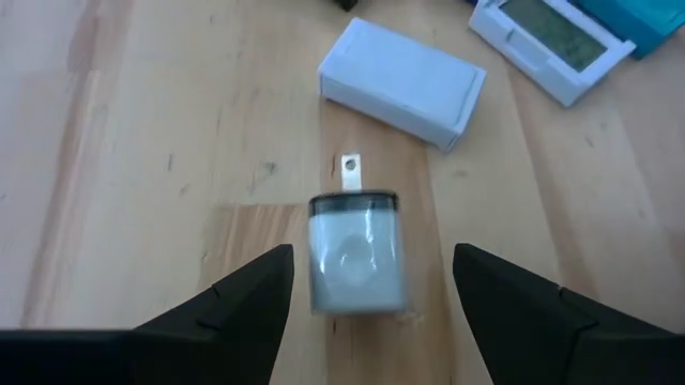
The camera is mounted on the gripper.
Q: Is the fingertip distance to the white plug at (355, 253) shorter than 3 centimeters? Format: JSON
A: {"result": true}
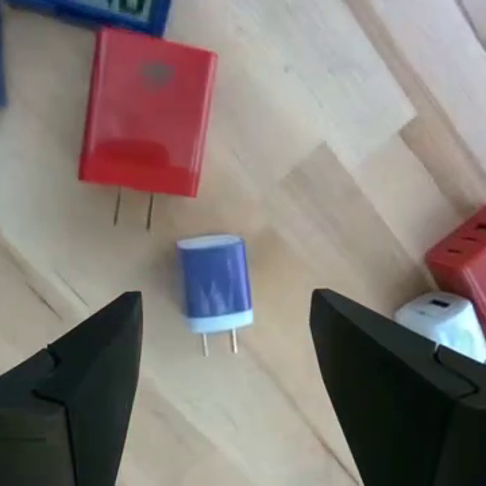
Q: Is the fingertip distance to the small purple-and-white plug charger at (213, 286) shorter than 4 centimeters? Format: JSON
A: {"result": false}
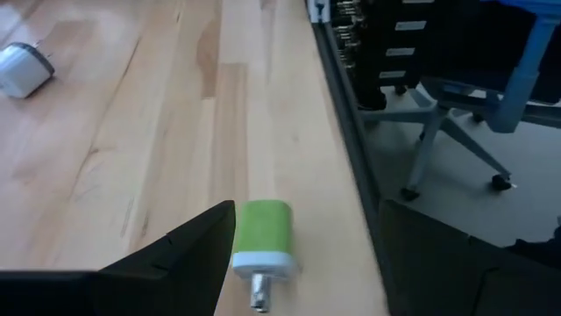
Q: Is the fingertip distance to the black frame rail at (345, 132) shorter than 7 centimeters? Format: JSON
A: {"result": false}
